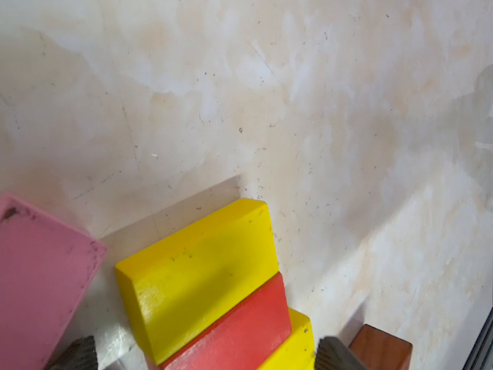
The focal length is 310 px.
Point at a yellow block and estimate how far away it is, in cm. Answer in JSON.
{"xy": [187, 278], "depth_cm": 10.1}
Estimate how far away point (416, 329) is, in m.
0.276
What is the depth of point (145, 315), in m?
0.093
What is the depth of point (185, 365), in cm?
10.2
